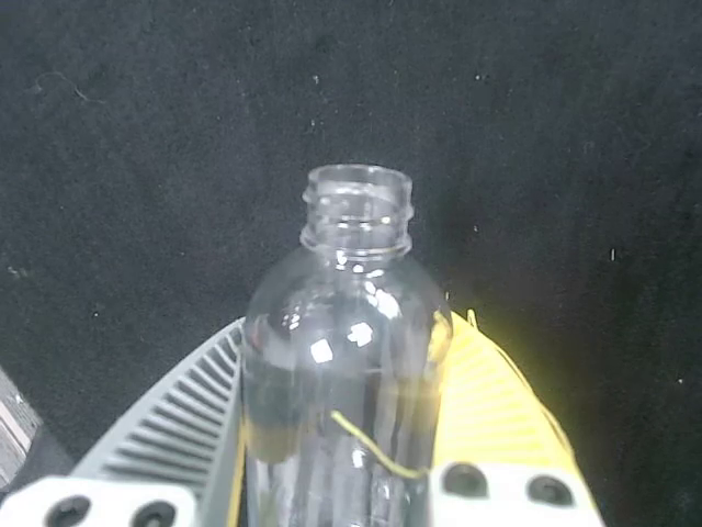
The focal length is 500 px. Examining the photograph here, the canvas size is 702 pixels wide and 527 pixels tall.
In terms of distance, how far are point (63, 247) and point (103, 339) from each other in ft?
0.10

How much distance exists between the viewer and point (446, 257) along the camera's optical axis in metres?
0.14

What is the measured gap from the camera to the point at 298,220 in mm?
148

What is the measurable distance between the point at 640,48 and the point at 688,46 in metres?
0.01

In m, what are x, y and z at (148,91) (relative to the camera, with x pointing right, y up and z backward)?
(-0.055, 0.048, -0.146)

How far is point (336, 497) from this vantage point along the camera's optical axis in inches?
3.76

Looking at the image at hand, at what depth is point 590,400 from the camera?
14.9cm

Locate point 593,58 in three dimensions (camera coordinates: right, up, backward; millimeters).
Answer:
(67, 52, -131)

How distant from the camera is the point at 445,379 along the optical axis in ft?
0.34

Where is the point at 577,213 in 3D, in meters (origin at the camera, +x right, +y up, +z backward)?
(0.066, 0.012, -0.139)

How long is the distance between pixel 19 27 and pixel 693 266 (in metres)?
0.20

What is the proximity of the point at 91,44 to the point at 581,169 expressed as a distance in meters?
0.14

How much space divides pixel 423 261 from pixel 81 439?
131mm

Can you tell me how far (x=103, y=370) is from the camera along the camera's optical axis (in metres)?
0.17

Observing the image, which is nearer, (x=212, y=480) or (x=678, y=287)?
(x=212, y=480)

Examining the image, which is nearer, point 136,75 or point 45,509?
point 45,509

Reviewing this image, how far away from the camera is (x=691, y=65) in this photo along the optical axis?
129mm

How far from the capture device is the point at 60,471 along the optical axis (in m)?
0.17

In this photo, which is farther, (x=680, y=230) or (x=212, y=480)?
(x=680, y=230)

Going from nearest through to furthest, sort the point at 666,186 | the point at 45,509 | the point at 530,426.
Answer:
the point at 45,509
the point at 530,426
the point at 666,186

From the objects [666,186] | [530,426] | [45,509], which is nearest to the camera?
[45,509]

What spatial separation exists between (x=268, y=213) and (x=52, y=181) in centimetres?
6.9

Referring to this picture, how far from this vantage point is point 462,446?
90 millimetres
